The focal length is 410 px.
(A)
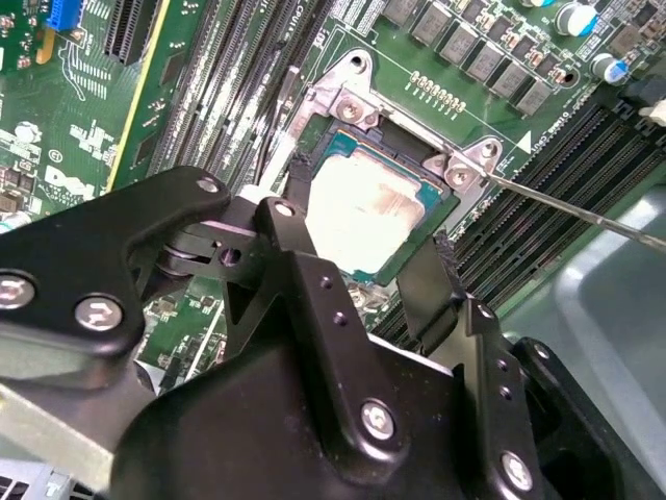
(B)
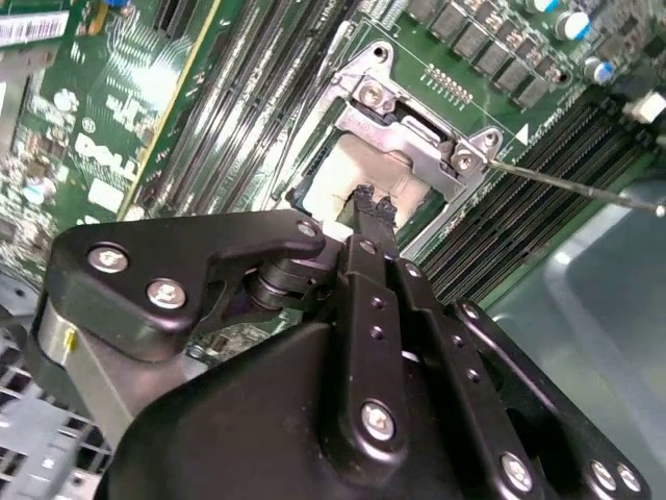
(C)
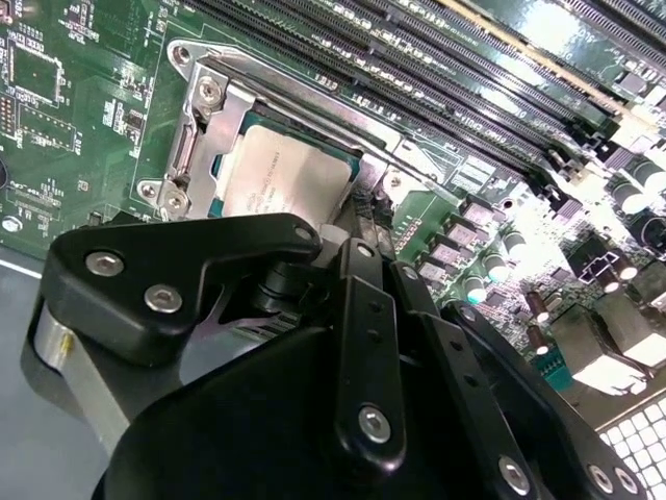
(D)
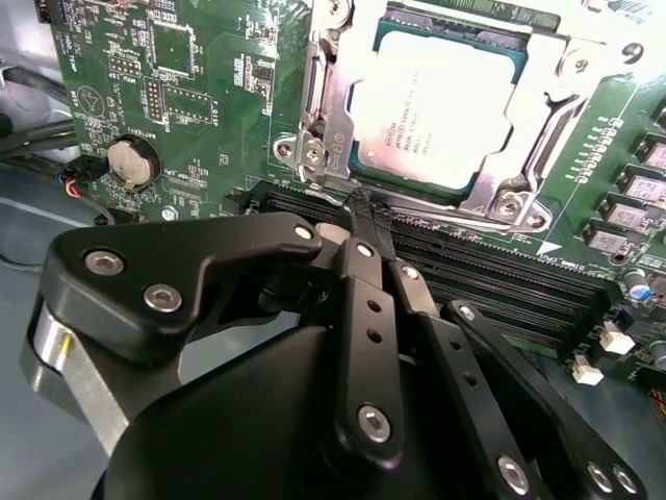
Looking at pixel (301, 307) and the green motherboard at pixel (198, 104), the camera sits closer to pixel (301, 307).
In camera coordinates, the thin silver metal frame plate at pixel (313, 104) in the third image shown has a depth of 137 mm.
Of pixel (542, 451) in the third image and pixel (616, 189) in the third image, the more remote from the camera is pixel (616, 189) in the third image.
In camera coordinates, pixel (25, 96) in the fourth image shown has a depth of 195 mm.
